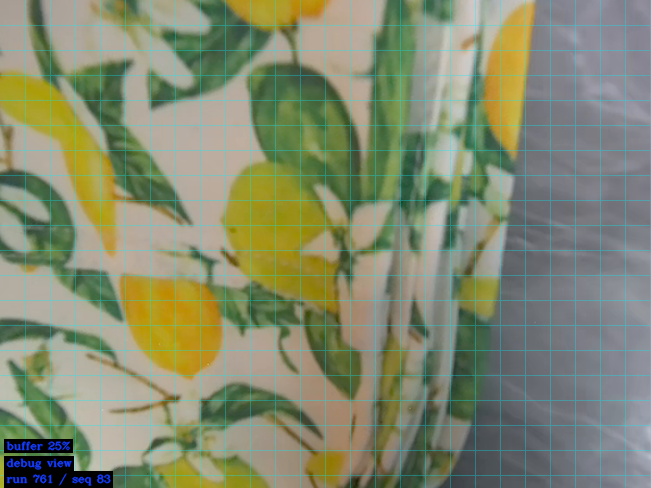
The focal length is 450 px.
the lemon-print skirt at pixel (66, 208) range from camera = 10.1 centimeters
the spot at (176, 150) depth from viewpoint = 8.9 centimeters
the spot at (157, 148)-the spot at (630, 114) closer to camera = the spot at (630, 114)
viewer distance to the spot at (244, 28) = 7.8 centimeters
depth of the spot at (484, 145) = 7.1 centimeters
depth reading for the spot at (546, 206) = 7.5 centimeters
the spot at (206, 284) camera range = 9.5 centimeters
